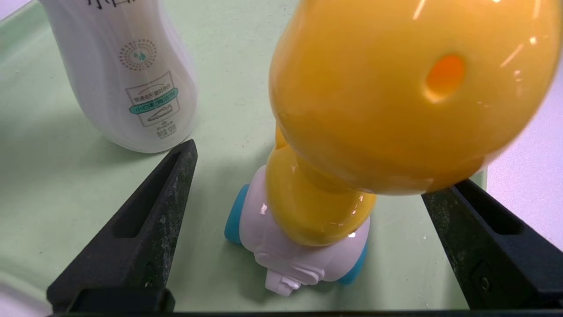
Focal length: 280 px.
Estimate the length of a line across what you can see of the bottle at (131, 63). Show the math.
Physical size: about 4.2 cm
Opposite edges: (71, 86), (183, 45)
Size in pixels = sqrt((183 - 71)^2 + (86 - 45)^2) = 119 px
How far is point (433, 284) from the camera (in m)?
0.133
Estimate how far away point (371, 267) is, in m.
0.132
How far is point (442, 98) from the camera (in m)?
0.044
